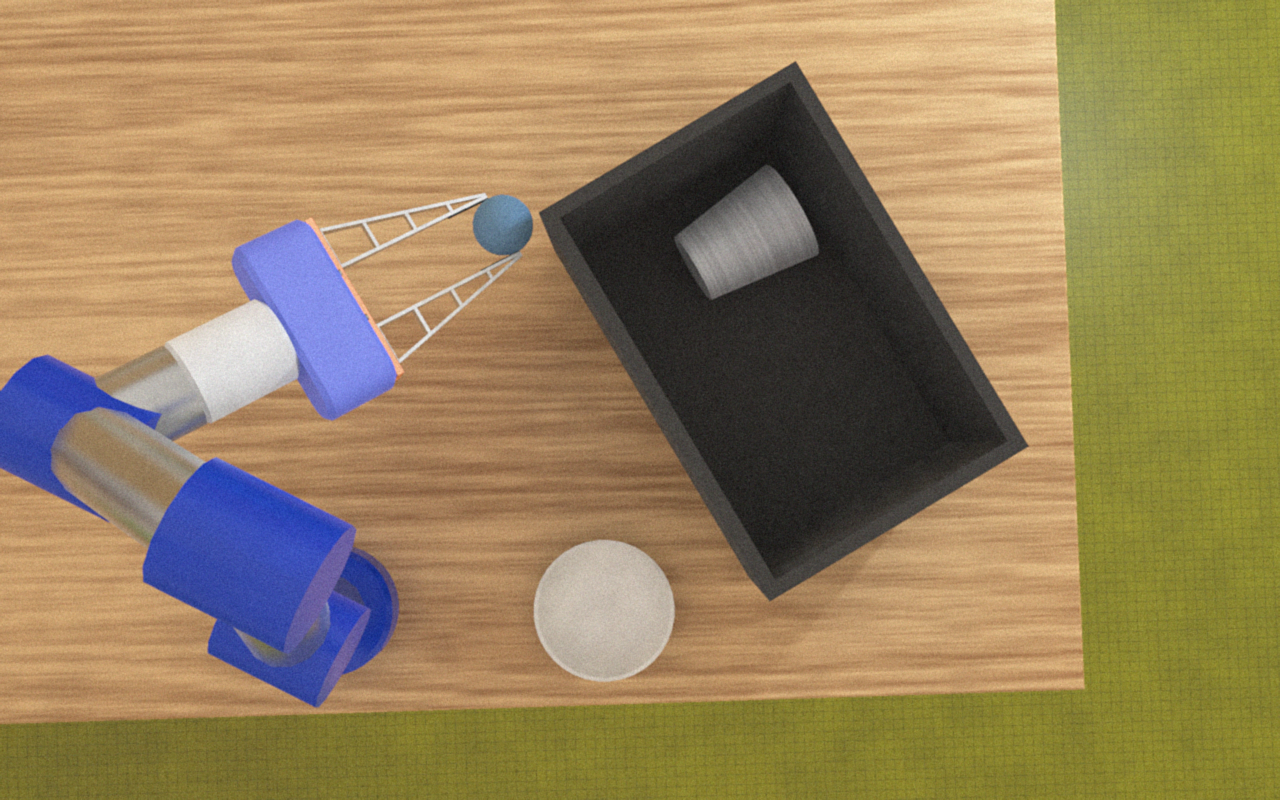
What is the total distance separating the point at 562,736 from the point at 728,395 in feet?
2.853

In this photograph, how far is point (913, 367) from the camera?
40.15 inches

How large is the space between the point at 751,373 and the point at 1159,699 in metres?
1.033

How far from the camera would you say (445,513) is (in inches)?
41.32

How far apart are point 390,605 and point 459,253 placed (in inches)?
11.02

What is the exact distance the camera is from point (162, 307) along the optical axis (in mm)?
1056

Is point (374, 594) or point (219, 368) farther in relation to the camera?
point (374, 594)

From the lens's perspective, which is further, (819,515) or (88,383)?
(819,515)

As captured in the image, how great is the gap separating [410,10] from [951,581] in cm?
62.4

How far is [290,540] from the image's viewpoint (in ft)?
2.196

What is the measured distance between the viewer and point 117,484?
0.734 metres

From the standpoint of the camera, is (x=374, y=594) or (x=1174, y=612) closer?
(x=374, y=594)

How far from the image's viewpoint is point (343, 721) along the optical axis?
1.774 m

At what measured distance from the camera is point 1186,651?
1.779m

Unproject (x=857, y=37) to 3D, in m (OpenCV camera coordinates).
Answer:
(0.174, -0.289, 1.064)

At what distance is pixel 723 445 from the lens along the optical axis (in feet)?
3.441

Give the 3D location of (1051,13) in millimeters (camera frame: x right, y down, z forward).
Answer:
(329, -309, 1065)
